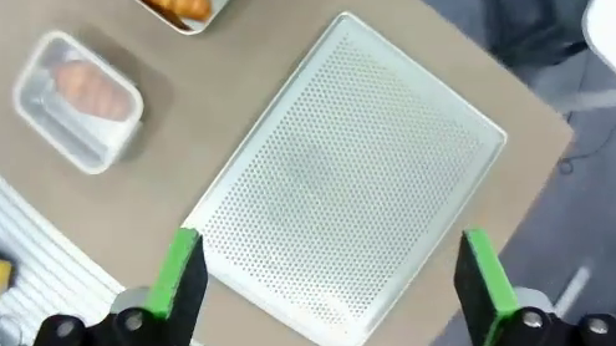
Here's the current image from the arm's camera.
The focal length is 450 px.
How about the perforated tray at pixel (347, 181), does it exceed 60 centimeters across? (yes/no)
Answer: no
